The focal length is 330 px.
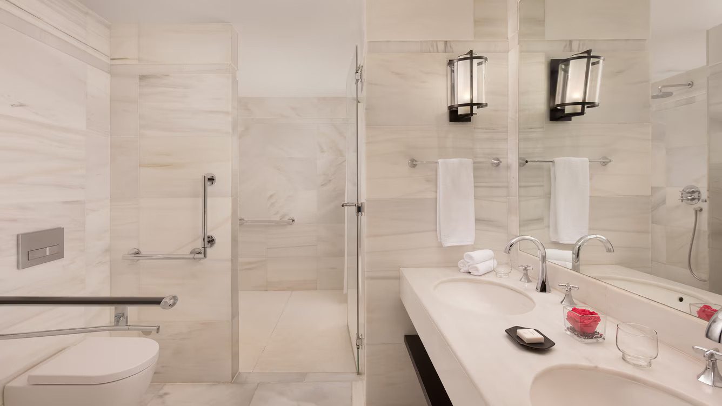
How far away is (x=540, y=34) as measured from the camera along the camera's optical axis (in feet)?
4.95

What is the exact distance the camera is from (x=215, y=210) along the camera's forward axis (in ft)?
6.96

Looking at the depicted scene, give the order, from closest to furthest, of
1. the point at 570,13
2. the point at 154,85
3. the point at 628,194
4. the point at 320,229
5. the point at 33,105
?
the point at 628,194 < the point at 570,13 < the point at 33,105 < the point at 154,85 < the point at 320,229

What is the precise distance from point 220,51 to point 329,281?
270 cm

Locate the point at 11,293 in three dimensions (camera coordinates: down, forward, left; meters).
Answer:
(0.41, 1.51, 1.58)

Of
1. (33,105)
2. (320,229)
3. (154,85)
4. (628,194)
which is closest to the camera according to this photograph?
(628,194)

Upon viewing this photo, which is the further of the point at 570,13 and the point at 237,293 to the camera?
the point at 237,293

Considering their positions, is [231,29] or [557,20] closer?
[557,20]

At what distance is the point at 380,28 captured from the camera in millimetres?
1742

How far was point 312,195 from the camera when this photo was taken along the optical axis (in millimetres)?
3898

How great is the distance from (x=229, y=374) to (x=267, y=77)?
2527mm

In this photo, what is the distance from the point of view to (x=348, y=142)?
2748 millimetres

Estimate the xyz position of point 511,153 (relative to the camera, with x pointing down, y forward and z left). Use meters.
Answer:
(-0.26, 1.78, -0.80)

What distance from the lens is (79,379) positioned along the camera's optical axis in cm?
141

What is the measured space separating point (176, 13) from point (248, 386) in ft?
7.62

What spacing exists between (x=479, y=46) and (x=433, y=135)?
1.79 feet

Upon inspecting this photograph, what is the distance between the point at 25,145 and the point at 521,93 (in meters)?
2.39

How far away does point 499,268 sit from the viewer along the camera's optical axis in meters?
1.55

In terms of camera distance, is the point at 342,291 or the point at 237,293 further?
the point at 342,291

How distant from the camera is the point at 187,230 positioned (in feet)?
6.97

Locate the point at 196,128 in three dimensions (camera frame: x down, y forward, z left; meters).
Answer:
(-0.47, 2.11, 1.04)

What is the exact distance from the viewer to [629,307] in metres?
1.04

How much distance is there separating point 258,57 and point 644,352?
2.84 metres
